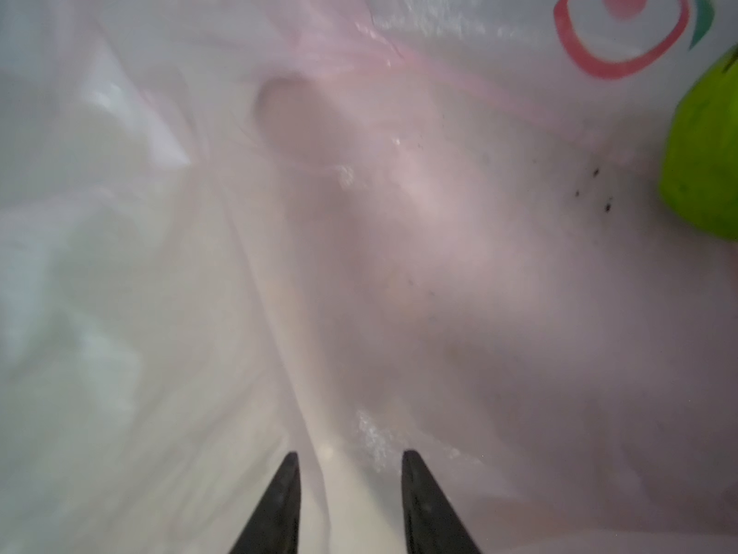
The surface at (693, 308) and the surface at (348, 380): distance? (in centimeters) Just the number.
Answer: 16.2
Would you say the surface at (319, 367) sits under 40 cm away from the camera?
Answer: yes
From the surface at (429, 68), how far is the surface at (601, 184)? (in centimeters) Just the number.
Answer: 10.7
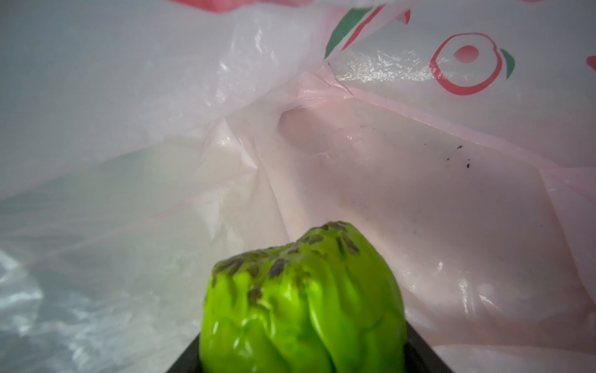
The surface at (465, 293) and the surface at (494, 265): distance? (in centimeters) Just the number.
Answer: 3.1
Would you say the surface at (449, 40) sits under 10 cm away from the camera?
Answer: no
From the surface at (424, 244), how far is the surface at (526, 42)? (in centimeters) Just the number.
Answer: 19.2
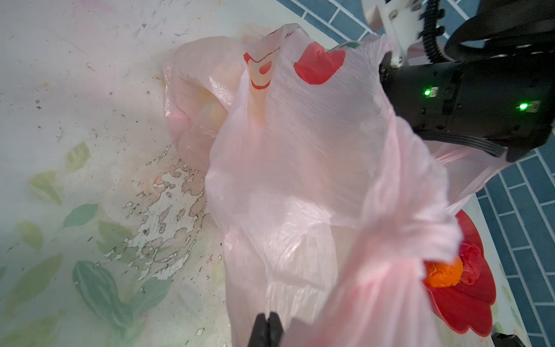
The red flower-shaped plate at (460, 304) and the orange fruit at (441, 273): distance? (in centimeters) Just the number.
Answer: 11.0
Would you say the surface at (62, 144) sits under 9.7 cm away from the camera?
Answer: no
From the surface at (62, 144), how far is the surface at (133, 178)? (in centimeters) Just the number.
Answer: 6.6
